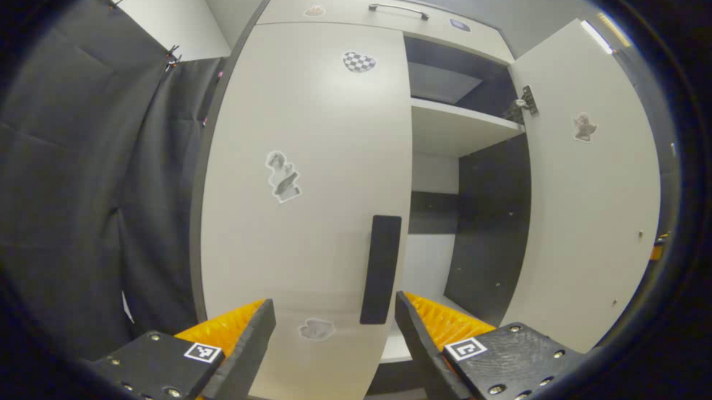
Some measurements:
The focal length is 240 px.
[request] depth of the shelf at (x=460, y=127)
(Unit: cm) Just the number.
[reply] 38
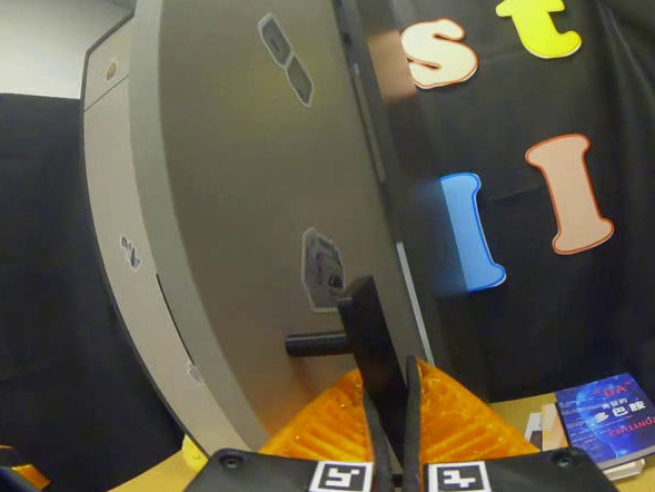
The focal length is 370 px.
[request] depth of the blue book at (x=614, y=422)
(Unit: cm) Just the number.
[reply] 41
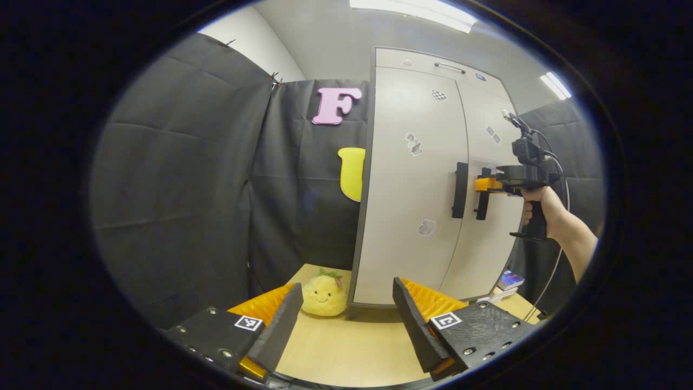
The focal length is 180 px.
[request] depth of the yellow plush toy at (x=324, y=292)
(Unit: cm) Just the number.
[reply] 52
